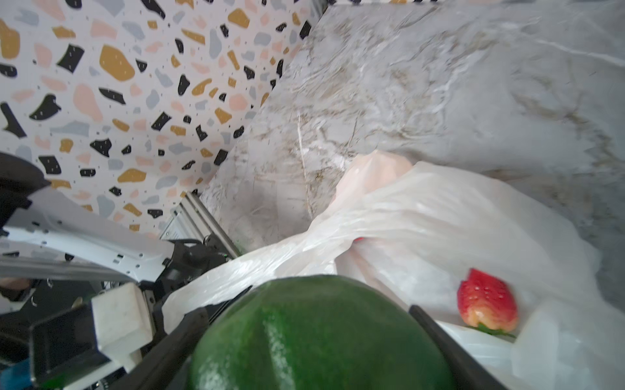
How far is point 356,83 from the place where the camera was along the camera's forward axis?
53.2cm

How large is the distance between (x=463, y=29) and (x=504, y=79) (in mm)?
148

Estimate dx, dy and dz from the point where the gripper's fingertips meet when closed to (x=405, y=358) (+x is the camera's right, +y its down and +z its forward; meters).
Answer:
(0.028, -0.007, -0.034)

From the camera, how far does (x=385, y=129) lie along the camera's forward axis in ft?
1.478

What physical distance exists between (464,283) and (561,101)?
0.984 feet

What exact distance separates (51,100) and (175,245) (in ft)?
1.281

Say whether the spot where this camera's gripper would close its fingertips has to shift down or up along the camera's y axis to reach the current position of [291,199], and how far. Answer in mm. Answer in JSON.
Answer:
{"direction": "up", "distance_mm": 36}

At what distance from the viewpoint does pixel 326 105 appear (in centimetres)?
55.3

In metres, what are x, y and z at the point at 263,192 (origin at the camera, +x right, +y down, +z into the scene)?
(-0.112, -0.001, 0.552)

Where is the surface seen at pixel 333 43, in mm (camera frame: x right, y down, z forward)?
(74, -399, 623)

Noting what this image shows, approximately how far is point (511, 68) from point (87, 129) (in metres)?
0.867

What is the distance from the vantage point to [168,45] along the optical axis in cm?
53.1

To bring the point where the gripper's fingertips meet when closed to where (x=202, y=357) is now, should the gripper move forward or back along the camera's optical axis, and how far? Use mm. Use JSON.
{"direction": "back", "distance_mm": 31}

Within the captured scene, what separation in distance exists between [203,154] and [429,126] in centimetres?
63.0

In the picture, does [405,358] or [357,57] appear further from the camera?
[357,57]

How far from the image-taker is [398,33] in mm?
525

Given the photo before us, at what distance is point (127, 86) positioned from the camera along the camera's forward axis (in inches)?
20.18

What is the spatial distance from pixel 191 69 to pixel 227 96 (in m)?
0.114

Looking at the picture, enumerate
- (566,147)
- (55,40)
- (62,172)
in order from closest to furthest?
1. (566,147)
2. (55,40)
3. (62,172)

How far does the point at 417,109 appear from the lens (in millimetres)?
432

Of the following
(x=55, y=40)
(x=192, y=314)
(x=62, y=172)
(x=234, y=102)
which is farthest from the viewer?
(x=234, y=102)

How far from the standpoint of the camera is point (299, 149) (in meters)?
0.544

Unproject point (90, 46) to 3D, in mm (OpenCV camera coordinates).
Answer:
(-450, -285, 452)

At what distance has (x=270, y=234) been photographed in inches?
19.54

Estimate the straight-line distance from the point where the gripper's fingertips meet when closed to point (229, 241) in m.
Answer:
0.497

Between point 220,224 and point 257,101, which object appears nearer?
point 220,224
